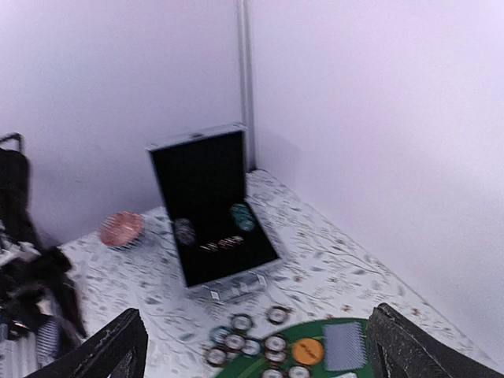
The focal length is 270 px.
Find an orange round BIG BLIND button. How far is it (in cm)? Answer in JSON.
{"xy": [307, 350], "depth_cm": 38.7}
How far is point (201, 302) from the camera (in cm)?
48.0
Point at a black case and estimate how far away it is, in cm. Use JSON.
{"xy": [200, 165], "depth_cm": 56.5}
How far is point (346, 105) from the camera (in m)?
0.479
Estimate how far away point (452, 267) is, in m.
0.368
